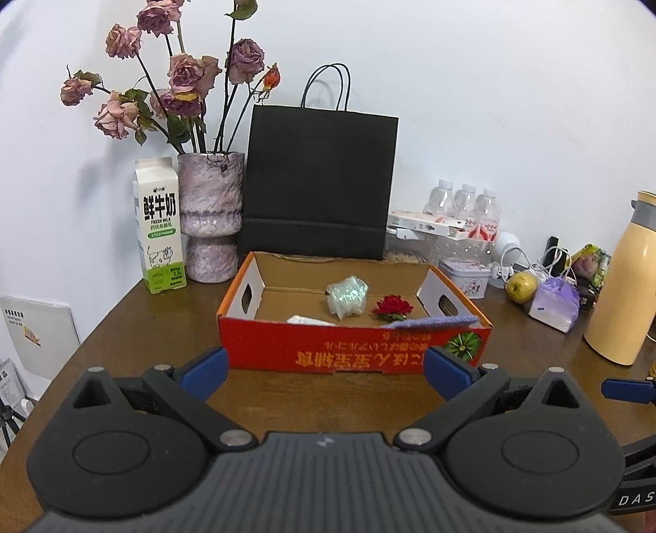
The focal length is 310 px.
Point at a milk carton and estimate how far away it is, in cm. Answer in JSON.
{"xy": [156, 185], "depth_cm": 43.4}
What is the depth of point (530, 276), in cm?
55.8
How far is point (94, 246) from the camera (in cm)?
60.4
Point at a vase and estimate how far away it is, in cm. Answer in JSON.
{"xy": [210, 178], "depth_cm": 47.1}
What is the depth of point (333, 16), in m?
0.478
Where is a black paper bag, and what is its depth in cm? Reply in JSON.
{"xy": [317, 182], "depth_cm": 50.9}
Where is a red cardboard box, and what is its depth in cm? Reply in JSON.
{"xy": [272, 287], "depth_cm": 54.6}
